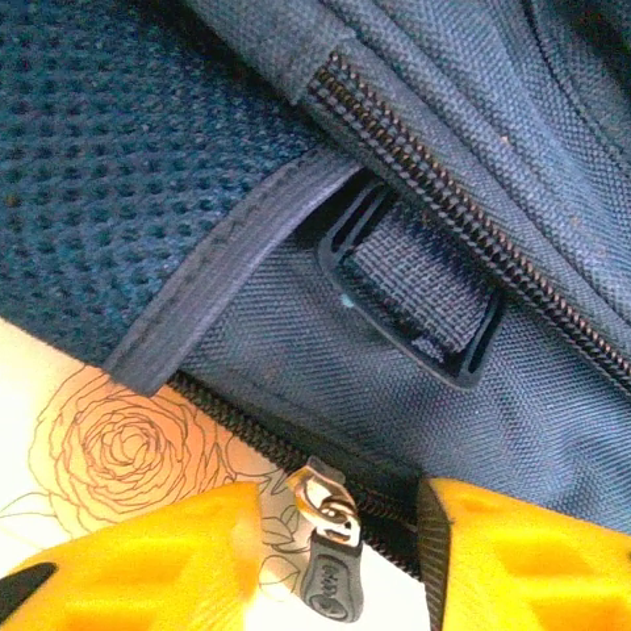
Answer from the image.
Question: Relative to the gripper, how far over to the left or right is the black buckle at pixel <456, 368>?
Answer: From here, 1.9 cm right.

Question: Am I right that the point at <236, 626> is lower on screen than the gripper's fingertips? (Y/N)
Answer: Y.

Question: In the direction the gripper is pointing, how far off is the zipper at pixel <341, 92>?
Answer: Around 0.7 cm to go.

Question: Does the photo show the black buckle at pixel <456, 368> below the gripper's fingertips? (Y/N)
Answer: N.

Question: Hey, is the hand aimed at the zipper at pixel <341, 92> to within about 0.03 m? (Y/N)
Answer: N

